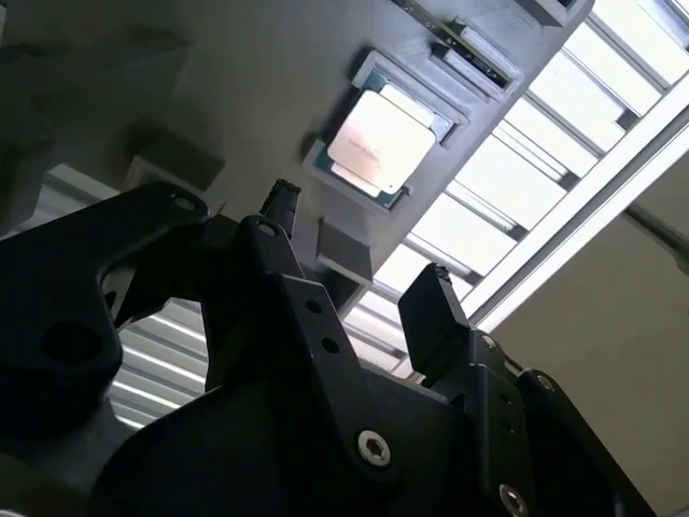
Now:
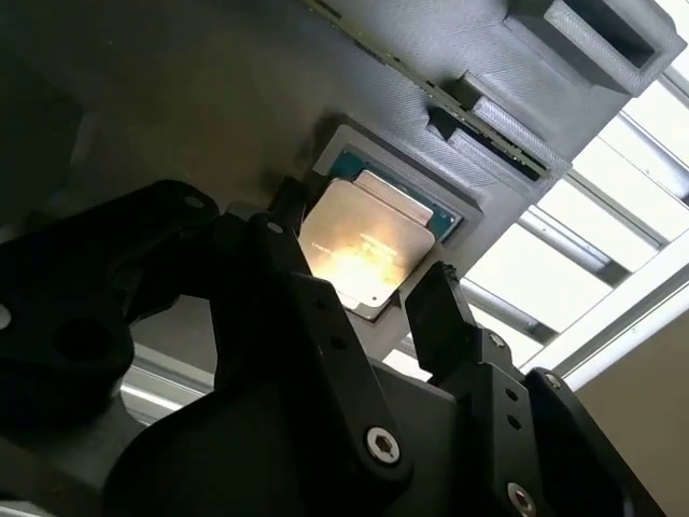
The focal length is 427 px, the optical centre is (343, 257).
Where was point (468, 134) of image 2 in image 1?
[458, 53]
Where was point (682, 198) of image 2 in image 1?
[616, 121]
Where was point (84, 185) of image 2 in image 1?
[181, 100]
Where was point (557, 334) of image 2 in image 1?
[527, 232]
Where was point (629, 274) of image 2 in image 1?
[579, 179]
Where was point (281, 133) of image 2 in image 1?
[327, 60]
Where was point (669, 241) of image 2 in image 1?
[605, 152]
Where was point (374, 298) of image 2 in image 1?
[390, 186]
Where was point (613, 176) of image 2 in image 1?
[562, 99]
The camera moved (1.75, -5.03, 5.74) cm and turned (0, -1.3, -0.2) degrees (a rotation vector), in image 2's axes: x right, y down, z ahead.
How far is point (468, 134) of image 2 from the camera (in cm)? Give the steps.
Same point in image 1: (458, 53)
Lens distortion: small
Corrected for the turn = (458, 53) rotated by (0, 1.3, 0.2) degrees = (469, 52)
Shift in y = 52 - 134 = -82 px
Pixels from centre = 52 - 257 = -205 px
Depth = (focal length * move down - pixels from centre * move ahead) / shift = (427 * (-5.03) - (-205) * 5.74) / (-82) = (-2147.81 - (-1176.7)) / (-82) = -971.11 / (-82) = 11.8 cm
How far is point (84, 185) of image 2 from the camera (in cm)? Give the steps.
Same point in image 1: (181, 100)
Lens distortion: small
Corrected for the turn = (181, 100) rotated by (0, 1.3, 0.2) degrees = (193, 101)
Shift in x = 193 - 84 = 109 px
Pixels from centre = 193 - 343 = -150 px
Depth = (focal length * move right - pixels from centre * move ahead) / shift = (427 * 1.75 - (-150) * 5.74) / 109 = (747.25 - (-861)) / 109 = 1608.25 / 109 = 14.8 cm
